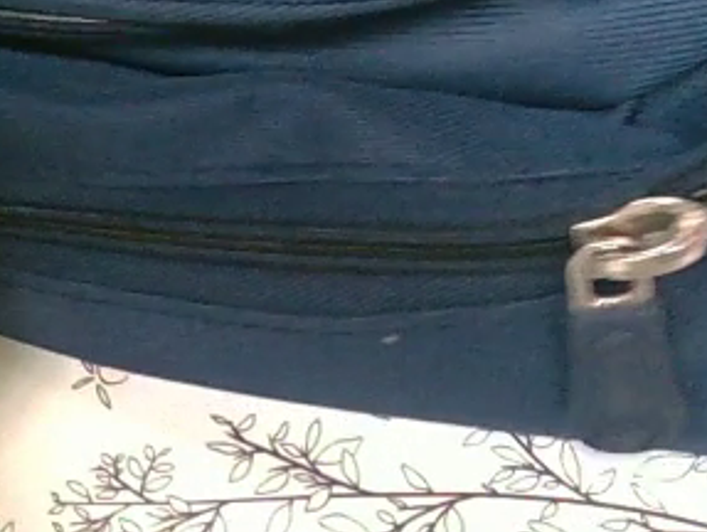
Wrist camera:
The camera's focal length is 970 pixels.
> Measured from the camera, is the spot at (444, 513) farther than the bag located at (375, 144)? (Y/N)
Y
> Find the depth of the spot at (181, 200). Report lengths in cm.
Roughly 12.6 cm
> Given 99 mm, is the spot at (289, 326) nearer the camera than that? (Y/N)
N
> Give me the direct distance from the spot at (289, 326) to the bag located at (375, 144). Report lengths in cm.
Roughly 2.8 cm
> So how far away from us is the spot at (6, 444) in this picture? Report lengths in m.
Roughly 0.154 m
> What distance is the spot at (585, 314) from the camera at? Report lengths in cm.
Roughly 11.6 cm
